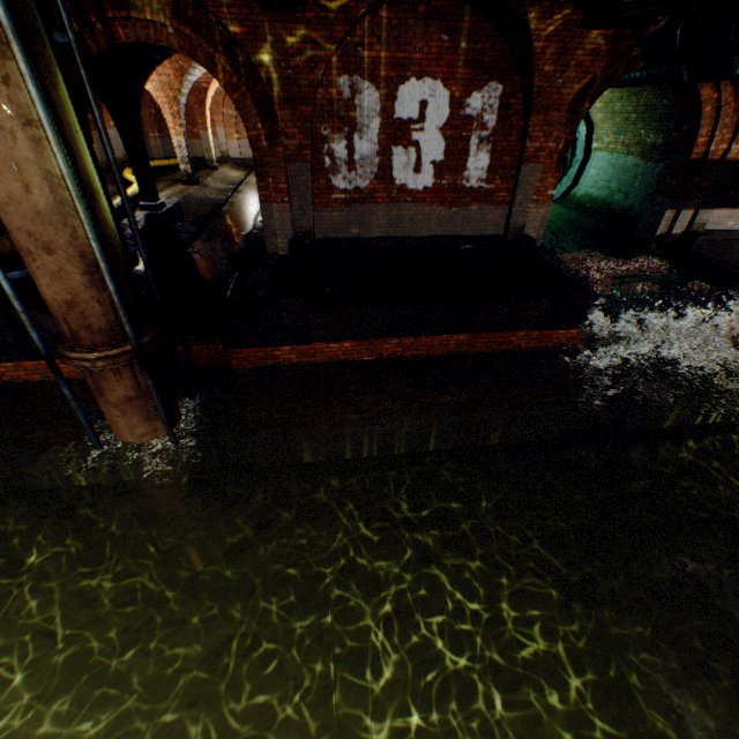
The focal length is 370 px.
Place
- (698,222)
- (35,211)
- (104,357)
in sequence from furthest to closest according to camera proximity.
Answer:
(698,222), (104,357), (35,211)

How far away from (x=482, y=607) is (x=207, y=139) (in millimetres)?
23451

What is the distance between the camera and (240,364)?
750 cm

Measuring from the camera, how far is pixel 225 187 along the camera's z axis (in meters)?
17.8

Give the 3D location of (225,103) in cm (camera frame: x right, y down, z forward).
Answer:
(-872, -1615, 2242)

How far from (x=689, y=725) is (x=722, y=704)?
2.79 feet

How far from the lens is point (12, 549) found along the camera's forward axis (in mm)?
8016

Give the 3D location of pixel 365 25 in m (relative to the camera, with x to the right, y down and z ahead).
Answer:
(-0.07, -6.08, 6.54)

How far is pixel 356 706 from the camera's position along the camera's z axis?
6.30m

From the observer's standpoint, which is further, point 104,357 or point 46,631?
point 46,631

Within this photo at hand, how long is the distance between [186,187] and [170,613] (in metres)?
15.7

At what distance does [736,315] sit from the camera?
28.1 ft

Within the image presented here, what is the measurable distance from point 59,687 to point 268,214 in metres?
9.63

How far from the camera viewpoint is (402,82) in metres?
7.07

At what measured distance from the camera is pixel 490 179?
8.30 m

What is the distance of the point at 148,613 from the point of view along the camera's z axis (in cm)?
739

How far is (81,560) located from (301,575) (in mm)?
4798

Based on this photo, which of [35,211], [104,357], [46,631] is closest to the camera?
[35,211]

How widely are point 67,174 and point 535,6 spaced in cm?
692

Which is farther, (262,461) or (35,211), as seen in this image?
(262,461)

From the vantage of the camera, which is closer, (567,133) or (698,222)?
(567,133)

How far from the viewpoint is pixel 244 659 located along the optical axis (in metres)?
6.94

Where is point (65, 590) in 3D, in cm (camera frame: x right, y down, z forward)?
(-626, 455, 760)
